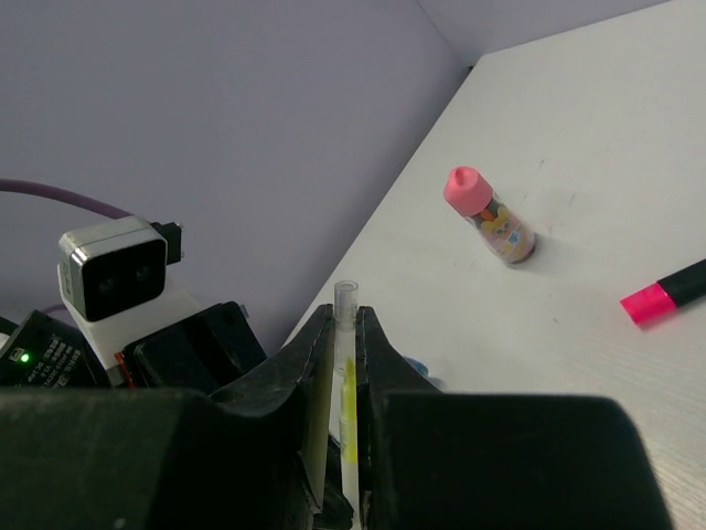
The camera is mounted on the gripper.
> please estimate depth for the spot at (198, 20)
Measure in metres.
0.639
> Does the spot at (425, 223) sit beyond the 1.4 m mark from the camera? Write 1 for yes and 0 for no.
0
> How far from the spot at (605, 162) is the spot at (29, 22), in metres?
0.722
